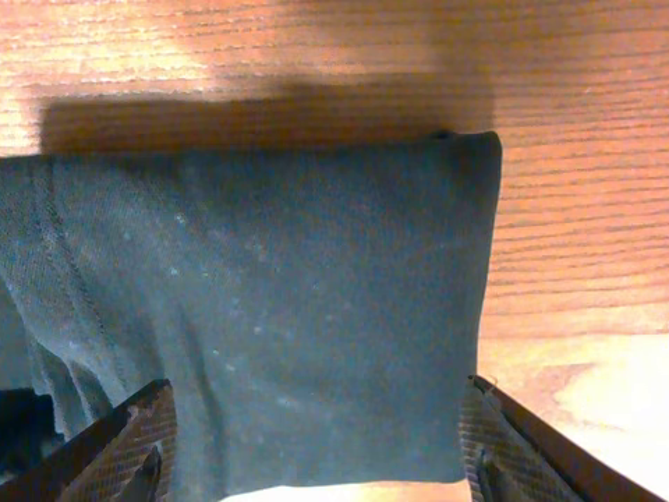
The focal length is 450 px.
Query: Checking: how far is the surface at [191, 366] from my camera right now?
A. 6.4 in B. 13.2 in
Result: A
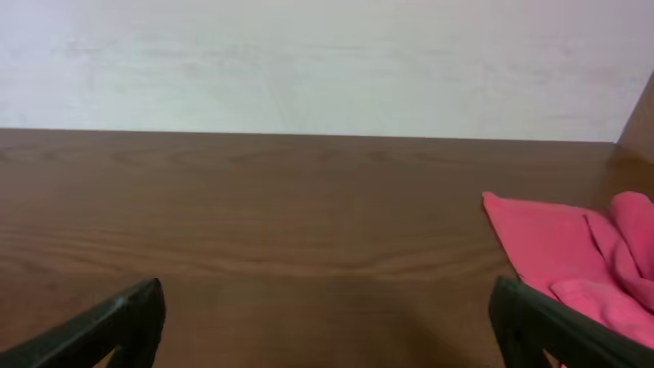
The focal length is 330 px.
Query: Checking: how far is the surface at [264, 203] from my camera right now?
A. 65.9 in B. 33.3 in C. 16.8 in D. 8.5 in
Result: C
